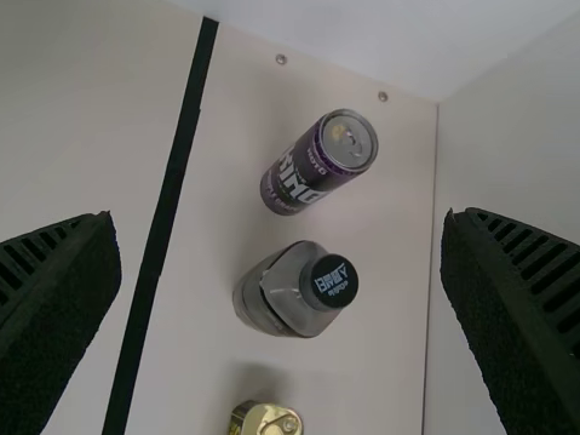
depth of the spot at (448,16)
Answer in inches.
18.9
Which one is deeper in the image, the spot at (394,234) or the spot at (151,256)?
spot at (394,234)
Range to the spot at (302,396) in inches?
18.8
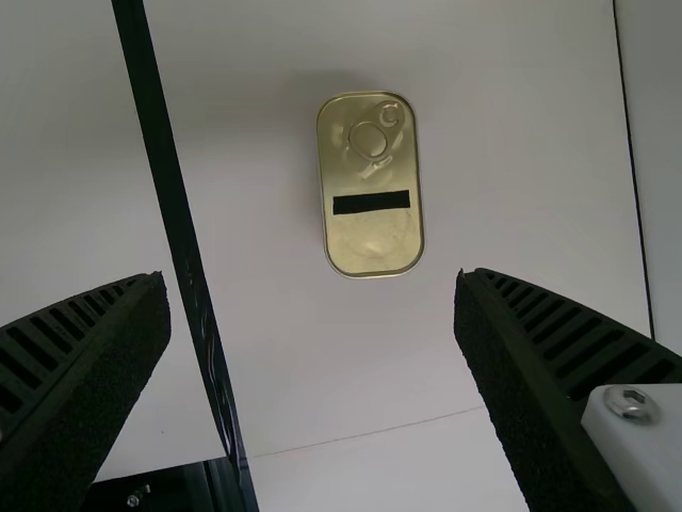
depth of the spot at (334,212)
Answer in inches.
9.1
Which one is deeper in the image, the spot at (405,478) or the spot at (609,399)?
spot at (405,478)
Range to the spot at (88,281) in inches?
10.6
